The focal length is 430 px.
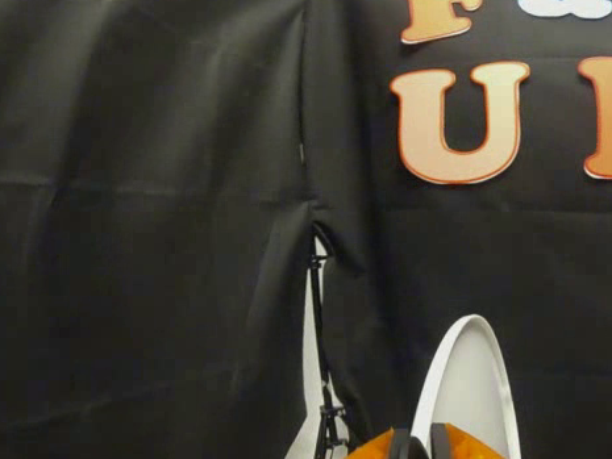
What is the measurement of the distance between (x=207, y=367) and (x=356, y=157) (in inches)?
29.44

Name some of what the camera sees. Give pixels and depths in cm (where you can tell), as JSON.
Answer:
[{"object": "white oval plastic toilet lid", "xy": [470, 386]}, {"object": "black cloth wall", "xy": [91, 204], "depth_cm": 65.5}]

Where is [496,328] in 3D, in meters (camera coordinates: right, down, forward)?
(0.440, 0.267, 0.912)

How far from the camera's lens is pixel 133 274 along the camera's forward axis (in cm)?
71.7

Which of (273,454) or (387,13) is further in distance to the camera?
(387,13)

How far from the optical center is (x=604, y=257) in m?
0.753

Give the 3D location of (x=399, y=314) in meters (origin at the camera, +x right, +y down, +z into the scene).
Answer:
(0.246, 0.263, 1.114)

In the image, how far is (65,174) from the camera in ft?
2.005

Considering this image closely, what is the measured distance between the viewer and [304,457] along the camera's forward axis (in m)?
1.115

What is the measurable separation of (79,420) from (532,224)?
992mm

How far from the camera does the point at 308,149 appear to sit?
48.99 inches

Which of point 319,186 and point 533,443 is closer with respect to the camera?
point 533,443

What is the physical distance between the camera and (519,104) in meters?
0.887

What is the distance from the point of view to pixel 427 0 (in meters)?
1.055

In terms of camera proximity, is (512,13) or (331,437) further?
(331,437)

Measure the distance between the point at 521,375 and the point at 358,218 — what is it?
64.3cm

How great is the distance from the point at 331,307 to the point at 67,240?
2.653 feet

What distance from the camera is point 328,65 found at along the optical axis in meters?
1.232
